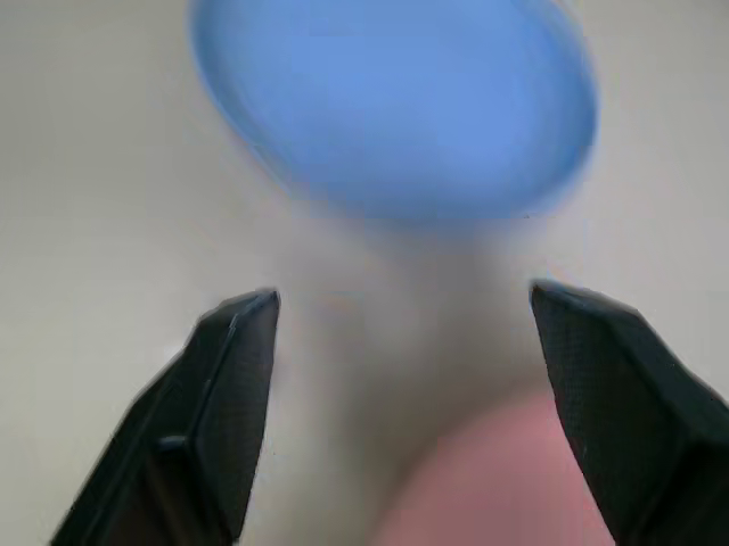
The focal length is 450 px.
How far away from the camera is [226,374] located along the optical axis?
67 mm

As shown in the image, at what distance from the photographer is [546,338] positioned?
9.6 cm

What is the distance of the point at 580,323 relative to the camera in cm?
8.0

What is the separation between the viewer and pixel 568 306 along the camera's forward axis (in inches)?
3.33

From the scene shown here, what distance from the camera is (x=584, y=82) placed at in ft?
0.863

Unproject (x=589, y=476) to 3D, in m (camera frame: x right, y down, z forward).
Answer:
(0.040, 0.035, 0.076)

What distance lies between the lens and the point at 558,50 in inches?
10.41

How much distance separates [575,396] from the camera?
0.081 metres

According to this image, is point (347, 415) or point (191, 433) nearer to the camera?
point (191, 433)

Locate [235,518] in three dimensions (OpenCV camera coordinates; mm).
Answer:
(-19, 39, 70)

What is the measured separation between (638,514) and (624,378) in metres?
0.020

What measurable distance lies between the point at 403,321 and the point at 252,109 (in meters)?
0.116

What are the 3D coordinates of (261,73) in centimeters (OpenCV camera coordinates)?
(-4.6, -9.4, 21.1)

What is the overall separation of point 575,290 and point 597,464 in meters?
0.033

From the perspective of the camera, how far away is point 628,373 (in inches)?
2.59

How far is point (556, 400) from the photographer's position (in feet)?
0.298

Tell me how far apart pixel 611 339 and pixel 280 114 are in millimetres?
179
